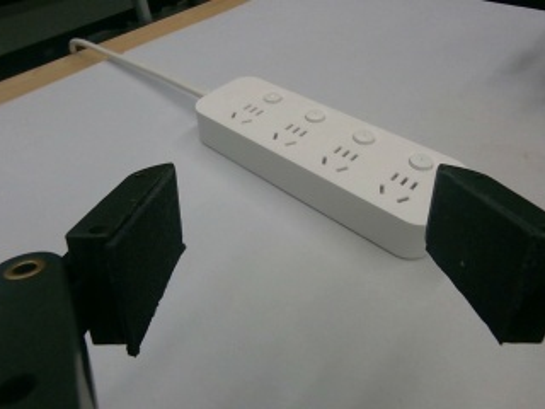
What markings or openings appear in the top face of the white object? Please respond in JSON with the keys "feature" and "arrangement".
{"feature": "groups of narrow slots, each beside a round button", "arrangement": "a row along the length of the top face"}

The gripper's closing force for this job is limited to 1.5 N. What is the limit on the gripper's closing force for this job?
The closing force is limited to 1.5 N.

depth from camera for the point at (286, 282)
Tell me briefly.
I'd estimate 8.5 inches.

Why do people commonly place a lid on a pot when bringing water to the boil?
A lid retains heat, so the water boils sooner.

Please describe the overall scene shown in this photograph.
A white power strip with a trailing cord rests on a pale surface that has a wood-coloured edge. Two dark gripper fingers are visible in the foreground, one on each side of the view. The background beyond the surface is dark and indistinct.

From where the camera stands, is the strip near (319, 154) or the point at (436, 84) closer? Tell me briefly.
Looks like the strip near (319, 154).

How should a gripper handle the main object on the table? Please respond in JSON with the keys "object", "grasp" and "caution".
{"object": "power strip", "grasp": "close the fingers on the two long sides of the body", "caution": "avoid pulling on the cord or pressing the buttons"}

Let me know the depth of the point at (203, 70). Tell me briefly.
It's roughly 15.8 inches from the lens.

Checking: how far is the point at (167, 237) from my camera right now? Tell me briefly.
The point at (167, 237) sits about 3.9 inches away.

